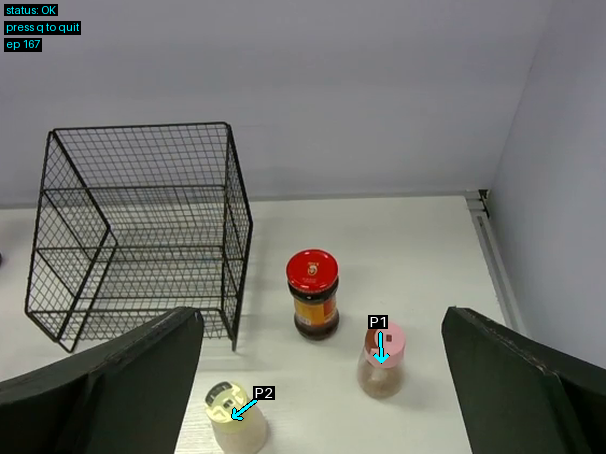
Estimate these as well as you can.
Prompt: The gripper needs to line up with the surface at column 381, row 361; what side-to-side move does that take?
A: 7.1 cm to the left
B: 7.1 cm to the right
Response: B

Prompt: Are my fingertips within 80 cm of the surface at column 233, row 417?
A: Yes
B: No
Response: A

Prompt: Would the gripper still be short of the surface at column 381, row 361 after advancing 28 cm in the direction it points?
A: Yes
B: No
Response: B

